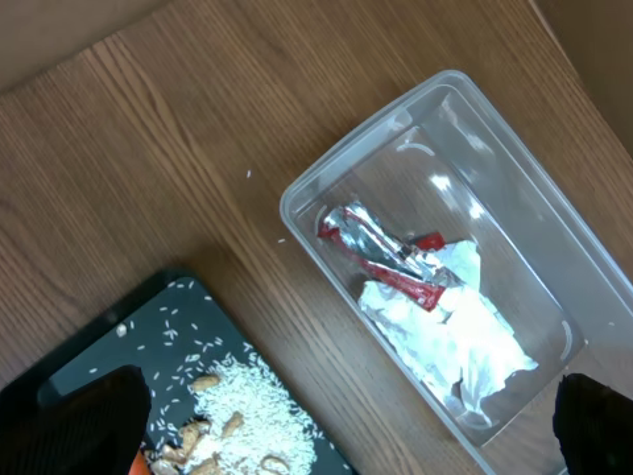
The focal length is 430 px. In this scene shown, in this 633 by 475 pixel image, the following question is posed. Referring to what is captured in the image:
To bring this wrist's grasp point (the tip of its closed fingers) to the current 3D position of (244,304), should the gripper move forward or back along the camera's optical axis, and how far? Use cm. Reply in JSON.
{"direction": "forward", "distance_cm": 31.1}

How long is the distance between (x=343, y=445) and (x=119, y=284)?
0.832 feet

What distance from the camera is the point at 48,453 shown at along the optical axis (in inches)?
2.71

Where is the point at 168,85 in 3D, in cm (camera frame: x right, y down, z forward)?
(-14.0, -14.4, 41.9)

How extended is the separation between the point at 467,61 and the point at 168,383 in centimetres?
43.1

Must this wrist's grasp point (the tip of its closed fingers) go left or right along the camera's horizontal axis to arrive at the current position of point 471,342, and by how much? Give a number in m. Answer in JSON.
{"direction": "right", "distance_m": 0.139}

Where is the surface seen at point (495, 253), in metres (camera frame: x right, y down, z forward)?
(0.182, 0.017, 0.422)

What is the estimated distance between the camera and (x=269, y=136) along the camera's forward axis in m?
0.42

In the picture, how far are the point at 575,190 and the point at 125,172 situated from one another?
0.45 metres

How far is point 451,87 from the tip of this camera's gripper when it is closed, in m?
0.30

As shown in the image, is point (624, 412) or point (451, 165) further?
point (451, 165)

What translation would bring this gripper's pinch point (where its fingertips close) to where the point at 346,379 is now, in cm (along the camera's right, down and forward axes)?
(2.1, 10.0, 31.0)

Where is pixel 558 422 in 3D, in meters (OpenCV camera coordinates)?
(0.054, 0.041, 0.090)

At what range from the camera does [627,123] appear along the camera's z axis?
0.43 meters

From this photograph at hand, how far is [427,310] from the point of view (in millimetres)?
387

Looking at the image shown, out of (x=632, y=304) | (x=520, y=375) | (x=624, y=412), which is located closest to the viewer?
(x=624, y=412)

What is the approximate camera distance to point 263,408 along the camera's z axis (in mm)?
393

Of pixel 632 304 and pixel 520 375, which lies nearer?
pixel 632 304

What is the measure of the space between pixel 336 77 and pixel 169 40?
164 millimetres

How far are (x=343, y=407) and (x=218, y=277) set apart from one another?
0.554 ft

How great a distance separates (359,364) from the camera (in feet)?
1.33

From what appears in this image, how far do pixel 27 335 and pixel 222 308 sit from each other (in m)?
0.17

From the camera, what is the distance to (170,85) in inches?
16.49

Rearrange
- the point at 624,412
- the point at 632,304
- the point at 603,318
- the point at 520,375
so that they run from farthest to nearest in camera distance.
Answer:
the point at 520,375
the point at 603,318
the point at 632,304
the point at 624,412

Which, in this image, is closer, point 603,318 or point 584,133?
point 603,318

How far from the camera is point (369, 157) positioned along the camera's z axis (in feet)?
1.38

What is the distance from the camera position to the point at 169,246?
0.41 meters
